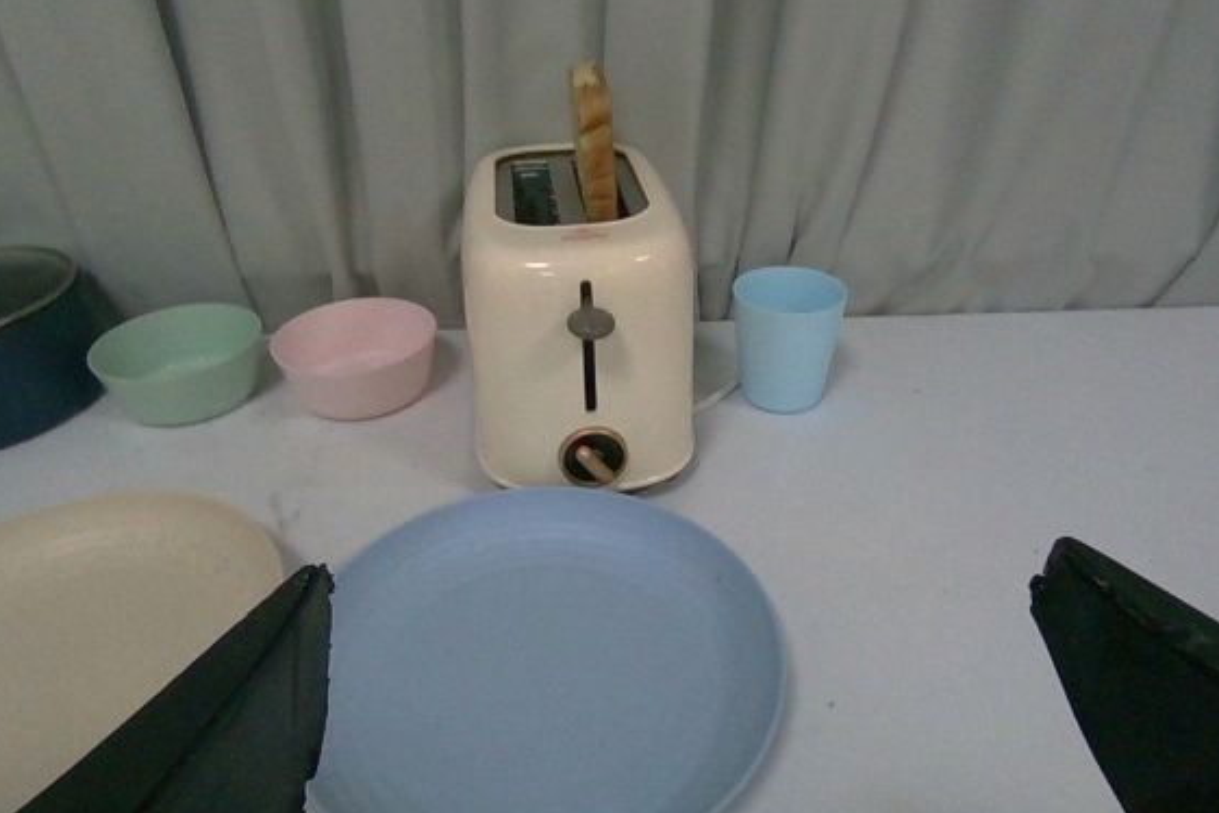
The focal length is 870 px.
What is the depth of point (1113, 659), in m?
0.087
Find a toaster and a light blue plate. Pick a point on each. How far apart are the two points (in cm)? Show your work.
Toaster: pixel (581, 305), depth ≈ 45.1 cm
Light blue plate: pixel (557, 701), depth ≈ 40.3 cm
Gap across the image ≈ 18.8 cm
Depth gap = 45.1 - 40.3 = 4.8 cm
Total distance = √(gap across the image² + depth gap²) = √(18.8² + 4.8²) = 19.4 cm
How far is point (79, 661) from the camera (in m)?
0.430
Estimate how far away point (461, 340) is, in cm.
72.4
